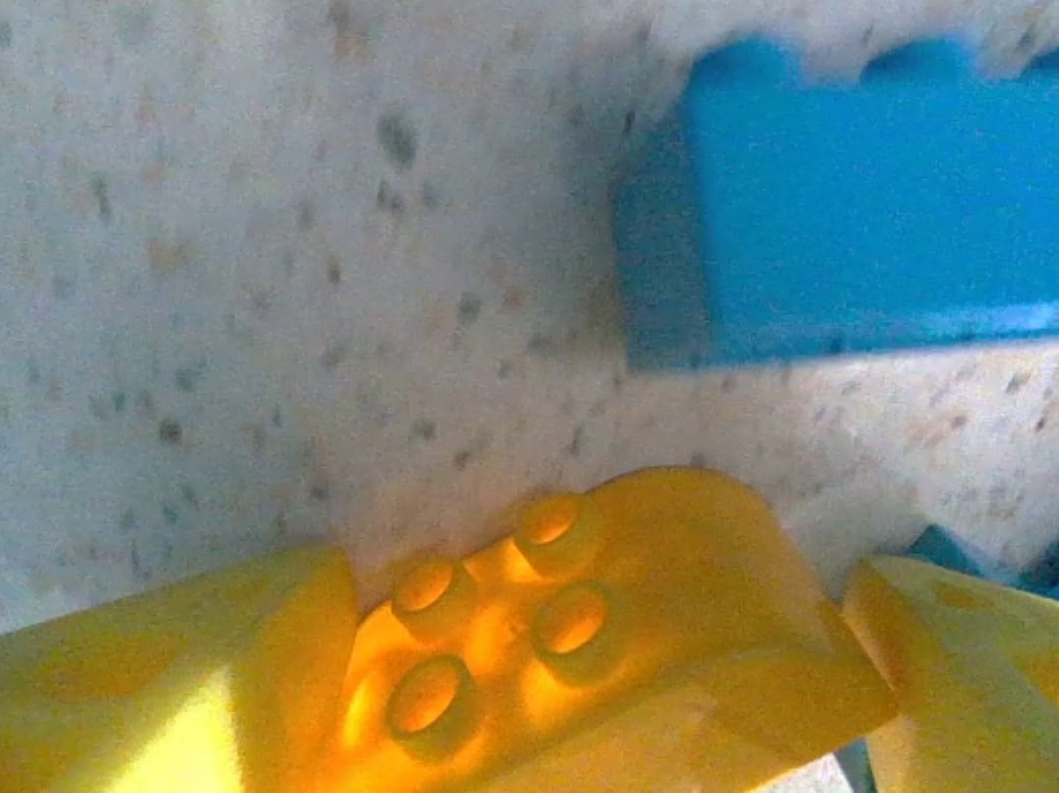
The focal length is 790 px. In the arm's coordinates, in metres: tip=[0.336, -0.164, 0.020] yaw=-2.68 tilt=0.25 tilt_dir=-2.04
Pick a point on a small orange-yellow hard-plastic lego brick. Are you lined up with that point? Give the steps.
Small orange-yellow hard-plastic lego brick: at (648, 639)
Going straight down, the gripper lands at: (596, 595)
Offset right in the image ≈ 0.000 m
Offset up in the image ≈ 0.010 m, after correcting for the viewing angle (in raw pixels, the point is below the landing spot)
Image right, in the arm's axes = (cos(yaw), sin(yaw)) = (cos(-2.68), sin(-2.68)) = (-0.895, -0.445)
Image up, in the arm's axes = (-sin(yaw), cos(yaw)) = (0.445, -0.895)
Move = offset right · image right + offset up · image up = 0.000 · (-0.895, -0.445) + 0.010 · (0.445, -0.895) = (0.004, -0.009) m
New position = tip + move = (0.336, -0.164) + (0.004, -0.009) = (0.340, -0.173) m
Length of the move = √(0.004² + (-0.009)²) = 0.010 m
Lined up (within 0.02 m)? 0.010 < 0.02, so yes
